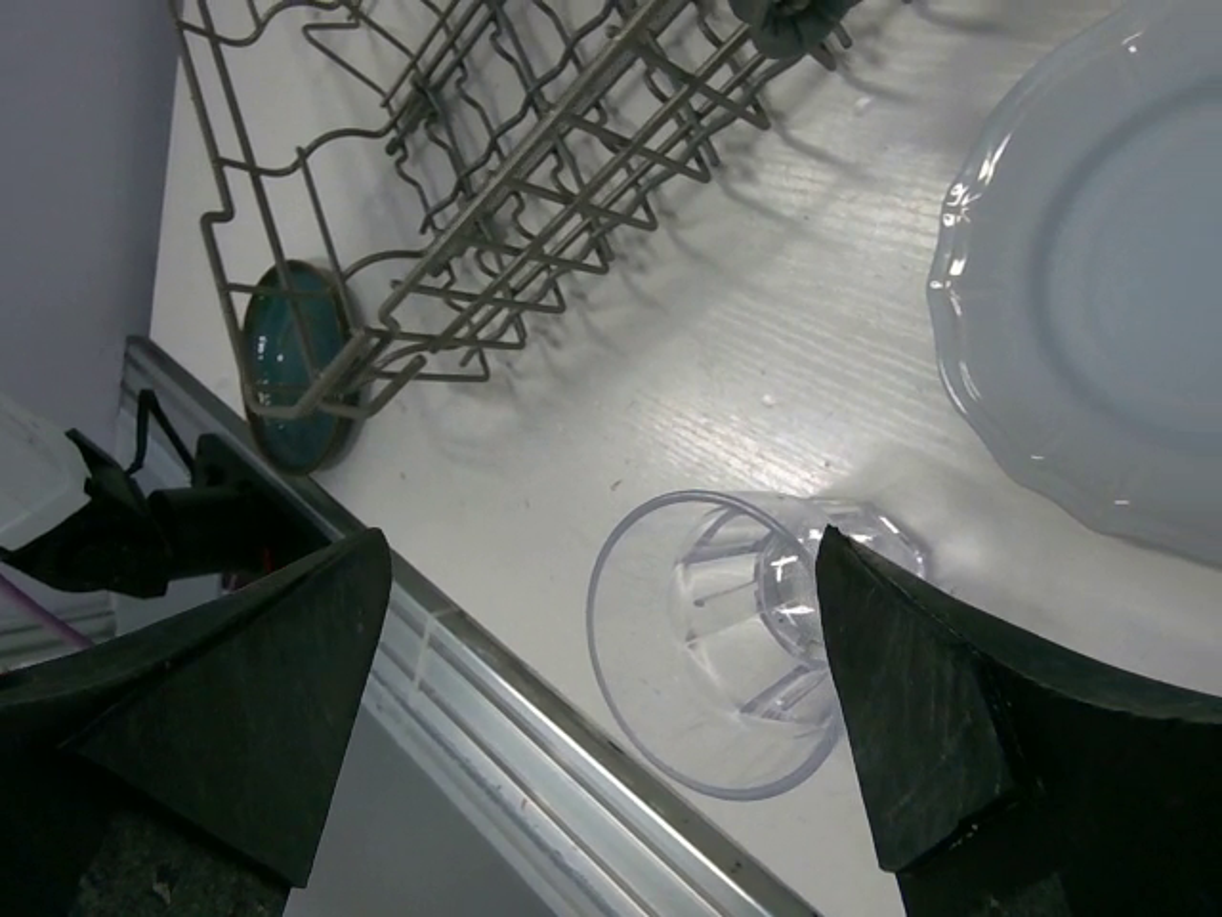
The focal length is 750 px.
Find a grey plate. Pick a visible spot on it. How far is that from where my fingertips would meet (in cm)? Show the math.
Where the fingertips would meet: pixel (599, 549), depth ≈ 14.9 cm
Grey plate: pixel (1075, 281), depth ≈ 21.2 cm
Forward = object depth − fingertip depth = 21.2 − 14.9 = 6.3 cm
Right of the fingertips ≈ 13.4 cm
Down from the fingertips ≈ -6.8 cm
Distance = √(forward² + right² + down²) = √(6.3² + 13.4² + (-6.8)²) = 16.3 cm
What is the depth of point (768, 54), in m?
0.197
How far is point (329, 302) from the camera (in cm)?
45.8
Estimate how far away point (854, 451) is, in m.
0.265
